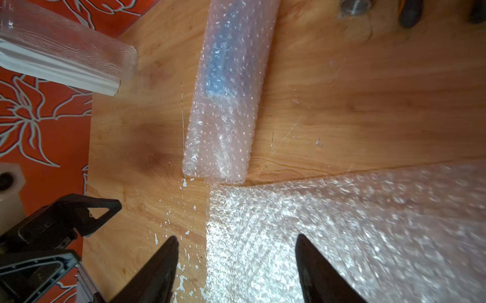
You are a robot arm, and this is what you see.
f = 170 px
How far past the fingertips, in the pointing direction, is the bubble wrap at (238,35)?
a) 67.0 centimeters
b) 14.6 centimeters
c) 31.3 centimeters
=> b
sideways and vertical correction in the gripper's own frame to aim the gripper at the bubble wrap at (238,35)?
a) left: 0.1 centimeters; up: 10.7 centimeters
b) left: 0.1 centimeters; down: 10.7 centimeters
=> a
